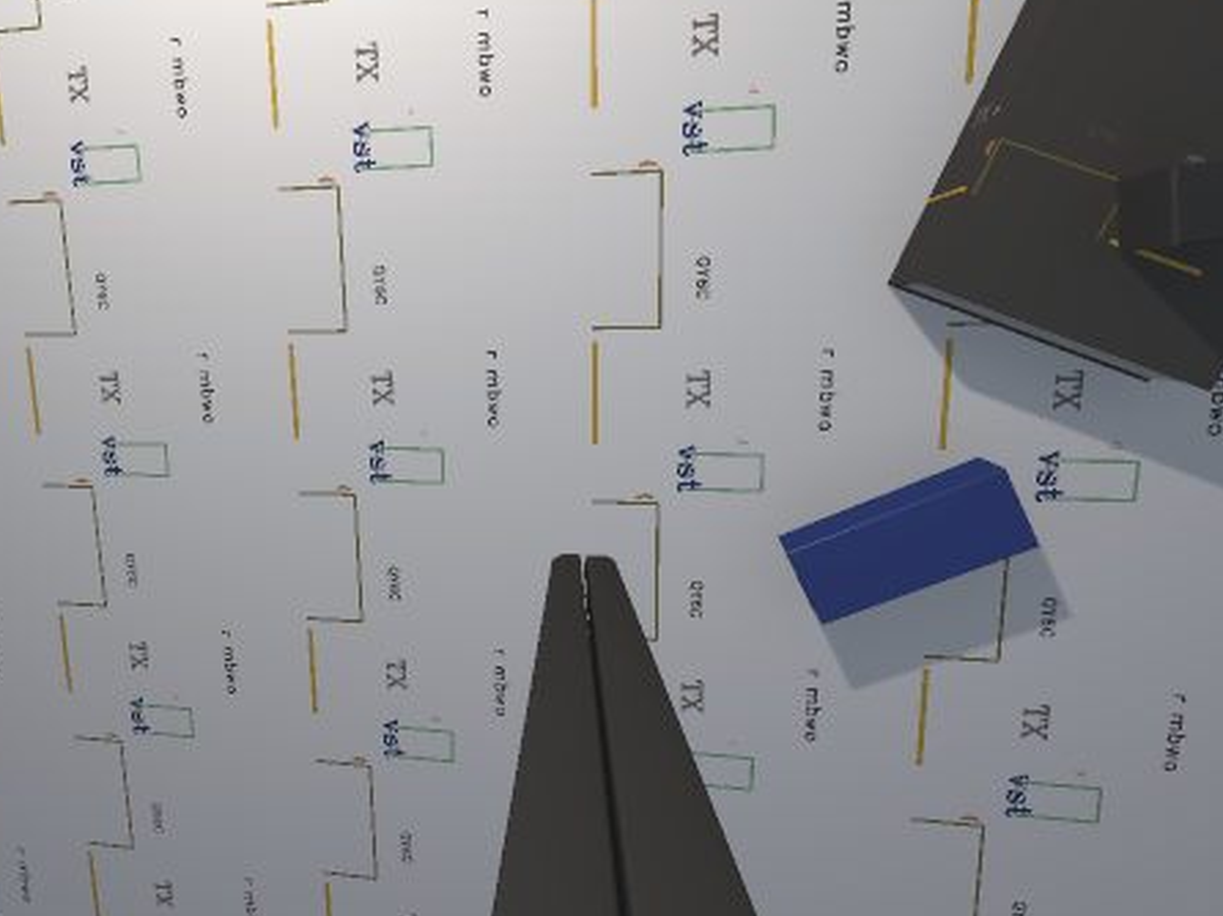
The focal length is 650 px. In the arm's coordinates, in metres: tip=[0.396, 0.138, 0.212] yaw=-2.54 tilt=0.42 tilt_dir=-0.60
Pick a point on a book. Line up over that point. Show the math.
Book: at (1155, 72)
Where the gripper would land: (617, 387)
Offset right in the picture ≈ 0.214 m
Offset up in the picture ≈ 0.142 m
Picture right, in the arm's axes = (cos(yaw), sin(yaw)) = (cos(-2.54), sin(-2.54)) = (-0.824, -0.566)
Picture up, in the arm's axes = (-sin(yaw), cos(yaw)) = (0.566, -0.824)
Move = offset right * picture right + offset up * picture up = 0.214 * (-0.824, -0.566) + 0.142 * (0.566, -0.824) = (-0.096, -0.238) m
New position = tip + move = (0.396, 0.138) + (-0.096, -0.238) = (0.300, -0.100) m
Distance to move = sqrt((-0.096)^2 + (-0.238)^2) = 0.257 m
Lined up to begin with (within 0.02 m)? 0.257 >= 0.02, so no
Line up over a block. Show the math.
Block: at (909, 538)
Where the gripper would land: (617, 387)
Offset right in the picture ≈ 0.144 m
Offset up in the picture ≈ -0.066 m
Picture right, in the arm's axes = (cos(yaw), sin(yaw)) = (cos(-2.54), sin(-2.54)) = (-0.824, -0.566)
Picture up, in the arm's axes = (-sin(yaw), cos(yaw)) = (0.566, -0.824)
Move = offset right * picture right + offset up * picture up = 0.144 * (-0.824, -0.566) + (-0.066) * (0.566, -0.824) = (-0.156, -0.027) m
New position = tip + move = (0.396, 0.138) + (-0.156, -0.027) = (0.240, 0.111) m
Distance to move = sqrt((-0.156)^2 + (-0.027)^2) = 0.158 m
Lined up to begin with (within 0.02 m)? 0.158 >= 0.02, so no
